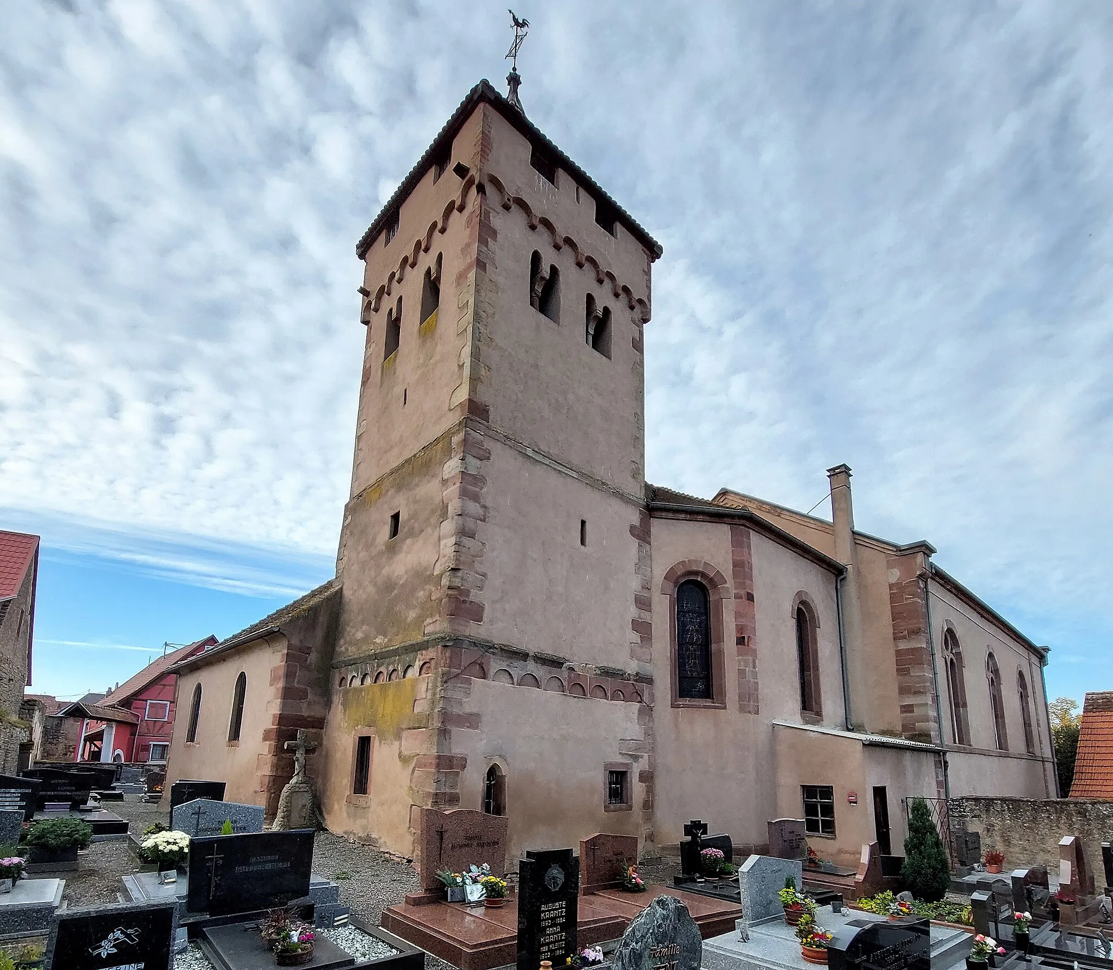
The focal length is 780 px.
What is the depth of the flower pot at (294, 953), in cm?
729.7
